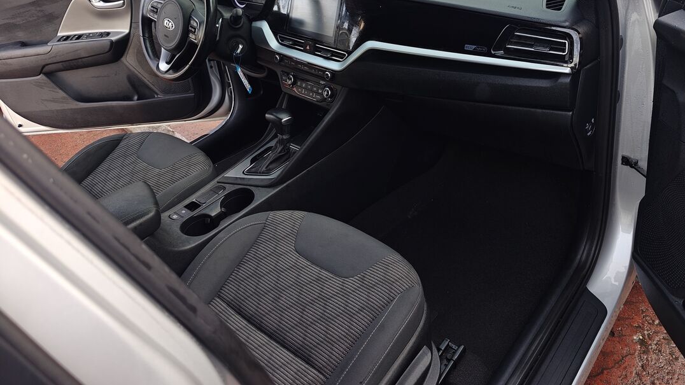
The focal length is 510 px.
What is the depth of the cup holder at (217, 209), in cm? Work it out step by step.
Opposite edges: (184, 234), (252, 190)
True span ≈ 20.0 cm
Apparent span = √((252 - 184)² + (234 - 190)²) = 81 px
Depth = focal length · true span / apparent span = 510 · 20.0 / 81 = 125.9 cm
